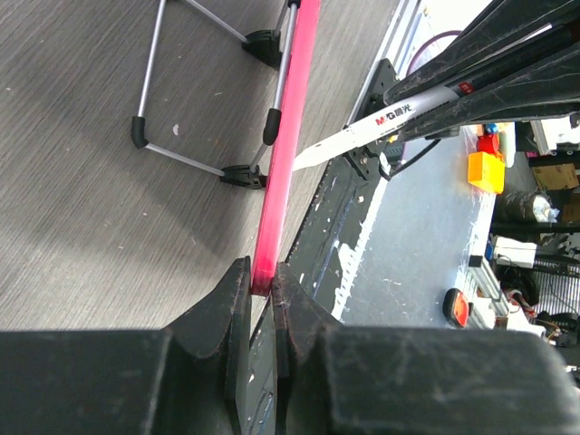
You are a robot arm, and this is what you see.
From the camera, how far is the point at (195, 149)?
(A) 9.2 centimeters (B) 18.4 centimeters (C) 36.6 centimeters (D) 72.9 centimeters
(C)
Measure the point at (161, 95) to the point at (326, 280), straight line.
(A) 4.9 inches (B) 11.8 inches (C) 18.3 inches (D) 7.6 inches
(B)
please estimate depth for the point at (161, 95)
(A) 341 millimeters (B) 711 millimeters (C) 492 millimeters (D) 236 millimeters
(A)
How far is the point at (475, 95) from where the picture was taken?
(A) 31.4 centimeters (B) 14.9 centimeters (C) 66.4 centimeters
(B)
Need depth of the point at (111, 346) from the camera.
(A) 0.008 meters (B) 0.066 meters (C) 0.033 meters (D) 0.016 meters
(C)
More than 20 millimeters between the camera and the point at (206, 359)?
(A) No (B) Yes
(B)
